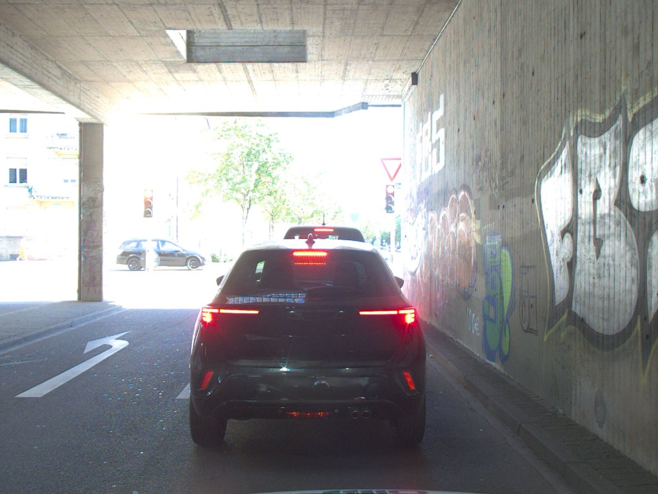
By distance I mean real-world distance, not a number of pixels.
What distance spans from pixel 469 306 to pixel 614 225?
15.1ft

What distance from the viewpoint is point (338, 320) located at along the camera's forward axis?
15.1 ft

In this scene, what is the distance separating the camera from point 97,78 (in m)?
13.9

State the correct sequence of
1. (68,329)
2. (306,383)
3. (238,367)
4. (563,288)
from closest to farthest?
(306,383), (238,367), (563,288), (68,329)

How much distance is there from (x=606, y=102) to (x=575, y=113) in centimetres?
61

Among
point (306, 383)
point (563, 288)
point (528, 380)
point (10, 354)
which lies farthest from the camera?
point (10, 354)

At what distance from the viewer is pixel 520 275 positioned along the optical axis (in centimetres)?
709

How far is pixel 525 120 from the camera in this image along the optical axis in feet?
22.9

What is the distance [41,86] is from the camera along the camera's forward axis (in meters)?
12.1

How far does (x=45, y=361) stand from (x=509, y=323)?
581 centimetres

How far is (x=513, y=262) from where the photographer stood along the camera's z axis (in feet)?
24.1

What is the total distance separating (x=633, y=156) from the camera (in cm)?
462

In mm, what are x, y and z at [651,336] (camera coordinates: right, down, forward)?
(2138, 567, 4372)

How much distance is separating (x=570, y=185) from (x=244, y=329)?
308cm

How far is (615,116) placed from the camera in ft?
16.0

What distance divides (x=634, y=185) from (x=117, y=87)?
41.2 feet

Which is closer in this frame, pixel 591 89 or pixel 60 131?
pixel 591 89

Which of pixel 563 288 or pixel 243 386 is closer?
pixel 243 386

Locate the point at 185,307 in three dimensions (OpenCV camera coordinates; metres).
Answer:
(-3.37, 1.36, 15.66)

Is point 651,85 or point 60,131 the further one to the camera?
point 60,131

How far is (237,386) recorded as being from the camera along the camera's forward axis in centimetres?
465

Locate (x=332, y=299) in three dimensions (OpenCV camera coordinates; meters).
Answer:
(0.02, 0.35, 4.67)

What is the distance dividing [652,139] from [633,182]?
372mm
